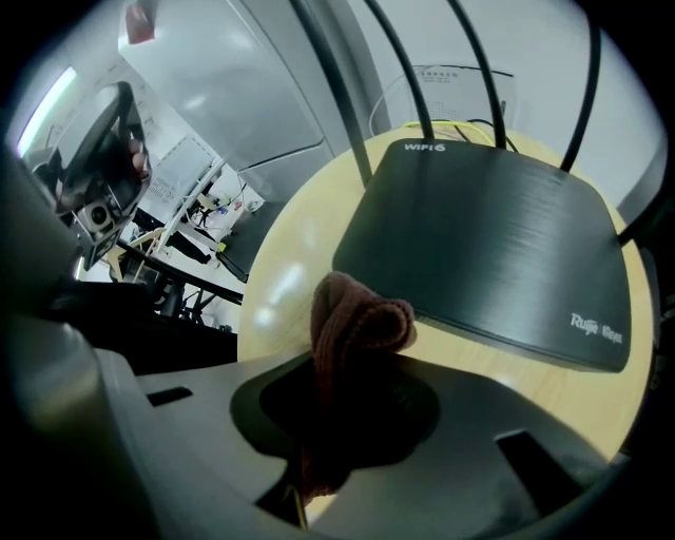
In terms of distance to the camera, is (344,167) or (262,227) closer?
(344,167)

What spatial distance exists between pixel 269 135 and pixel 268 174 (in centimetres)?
20.0

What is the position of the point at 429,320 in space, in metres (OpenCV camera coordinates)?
(0.048, 0.028, 0.074)

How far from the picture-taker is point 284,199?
2.314ft

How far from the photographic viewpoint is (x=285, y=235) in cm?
19.8

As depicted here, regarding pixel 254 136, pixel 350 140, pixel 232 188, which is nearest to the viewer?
pixel 350 140

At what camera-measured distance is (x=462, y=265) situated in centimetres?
7.5

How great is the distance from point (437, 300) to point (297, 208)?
20.1 centimetres

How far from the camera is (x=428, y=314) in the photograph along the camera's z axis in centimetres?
7.4

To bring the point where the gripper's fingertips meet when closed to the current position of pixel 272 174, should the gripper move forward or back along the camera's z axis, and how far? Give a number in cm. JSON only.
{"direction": "forward", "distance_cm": 44.5}

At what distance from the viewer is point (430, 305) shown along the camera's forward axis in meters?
0.076

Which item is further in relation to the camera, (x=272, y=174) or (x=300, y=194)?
(x=272, y=174)

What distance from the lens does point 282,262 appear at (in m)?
0.182

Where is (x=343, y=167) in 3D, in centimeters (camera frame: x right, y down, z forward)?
(0.8, -15.0, 21.8)

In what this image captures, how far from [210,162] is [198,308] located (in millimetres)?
1336

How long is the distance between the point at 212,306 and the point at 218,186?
205.4cm

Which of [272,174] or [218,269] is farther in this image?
[218,269]

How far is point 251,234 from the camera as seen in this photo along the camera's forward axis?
665 millimetres

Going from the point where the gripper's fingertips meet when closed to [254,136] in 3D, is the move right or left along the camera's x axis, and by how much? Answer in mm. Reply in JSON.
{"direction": "left", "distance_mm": 257}

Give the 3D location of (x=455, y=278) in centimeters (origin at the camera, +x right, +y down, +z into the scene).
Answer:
(6.4, 0.7, 7.5)

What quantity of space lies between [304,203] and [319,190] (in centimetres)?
2.8

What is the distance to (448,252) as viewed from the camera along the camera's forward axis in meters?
0.080

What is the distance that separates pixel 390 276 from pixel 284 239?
15.1 cm

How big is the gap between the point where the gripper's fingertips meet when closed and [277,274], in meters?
0.103

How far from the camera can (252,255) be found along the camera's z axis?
603 millimetres

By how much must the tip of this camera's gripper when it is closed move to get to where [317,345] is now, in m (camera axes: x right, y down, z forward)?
(-0.004, -0.010, -0.026)

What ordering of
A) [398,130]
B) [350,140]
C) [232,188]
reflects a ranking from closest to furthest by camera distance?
1. [350,140]
2. [398,130]
3. [232,188]
